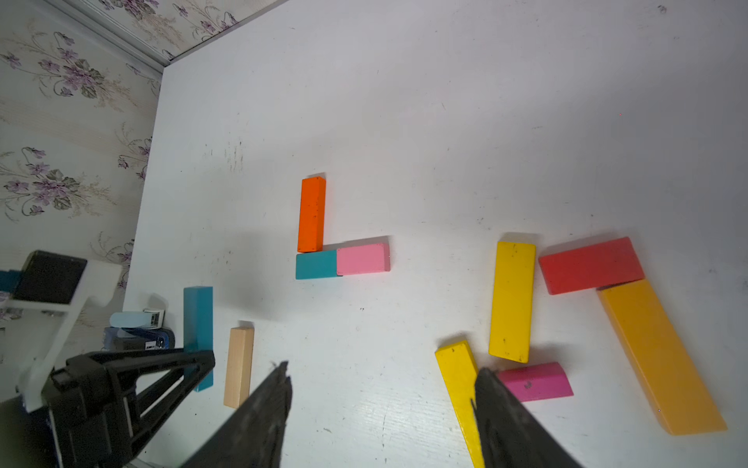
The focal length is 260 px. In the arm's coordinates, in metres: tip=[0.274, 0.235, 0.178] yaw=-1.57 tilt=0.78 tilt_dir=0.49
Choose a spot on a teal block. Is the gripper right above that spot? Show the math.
Teal block: pixel (315, 264)
Going straight down, the gripper lands at: (457, 327)
Error right in the image ~ -0.153 m
Error up in the image ~ 0.058 m
Image right, in the arm's axes = (cos(yaw), sin(yaw)) = (cos(-1.57), sin(-1.57)) = (0.001, -1.000)
Image up, in the arm's axes = (-sin(yaw), cos(yaw)) = (1.000, 0.001)
Move = error right * image right + error up * image up = -0.153 * (0.001, -1.000) + 0.058 * (1.000, 0.001) = (0.058, 0.153) m
Goal = tip + move = (0.274, 0.235) + (0.058, 0.153) = (0.332, 0.388) m
Length of the move = sqrt(0.058**2 + 0.153**2) = 0.164 m
Lined up (within 0.02 m)? 0.164 >= 0.02, so no
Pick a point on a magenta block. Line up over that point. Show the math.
Magenta block: pixel (533, 382)
Going straight down, the gripper lands at: (457, 327)
Error right in the image ~ 0.057 m
Error up in the image ~ -0.031 m
Image right, in the arm's axes = (cos(yaw), sin(yaw)) = (cos(-1.57), sin(-1.57)) = (0.001, -1.000)
Image up, in the arm's axes = (-sin(yaw), cos(yaw)) = (1.000, 0.001)
Move = error right * image right + error up * image up = 0.057 * (0.001, -1.000) + (-0.031) * (1.000, 0.001) = (-0.031, -0.057) m
Goal = tip + move = (0.274, 0.235) + (-0.031, -0.057) = (0.243, 0.178) m
Length of the move = sqrt((-0.031)**2 + (-0.057)**2) = 0.065 m
Lined up already (within 0.02 m)? 0.065 >= 0.02, so no
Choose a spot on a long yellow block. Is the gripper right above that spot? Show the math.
Long yellow block: pixel (515, 256)
Going straight down, the gripper lands at: (457, 327)
Error right in the image ~ 0.053 m
Error up in the image ~ 0.058 m
Image right, in the arm's axes = (cos(yaw), sin(yaw)) = (cos(-1.57), sin(-1.57)) = (0.001, -1.000)
Image up, in the arm's axes = (-sin(yaw), cos(yaw)) = (1.000, 0.001)
Move = error right * image right + error up * image up = 0.053 * (0.001, -1.000) + 0.058 * (1.000, 0.001) = (0.058, -0.053) m
Goal = tip + move = (0.274, 0.235) + (0.058, -0.053) = (0.332, 0.182) m
Length of the move = sqrt(0.058**2 + (-0.053)**2) = 0.079 m
Lined up (within 0.02 m)? 0.079 >= 0.02, so no
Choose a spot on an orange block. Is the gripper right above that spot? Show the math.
Orange block: pixel (313, 186)
Going straight down, the gripper lands at: (457, 327)
Error right in the image ~ -0.164 m
Error up in the image ~ 0.149 m
Image right, in the arm's axes = (cos(yaw), sin(yaw)) = (cos(-1.57), sin(-1.57)) = (0.001, -1.000)
Image up, in the arm's axes = (-sin(yaw), cos(yaw)) = (1.000, 0.001)
Move = error right * image right + error up * image up = -0.164 * (0.001, -1.000) + 0.149 * (1.000, 0.001) = (0.149, 0.164) m
Goal = tip + move = (0.274, 0.235) + (0.149, 0.164) = (0.423, 0.399) m
Length of the move = sqrt(0.149**2 + 0.164**2) = 0.222 m
Lined up (within 0.02 m)? 0.222 >= 0.02, so no
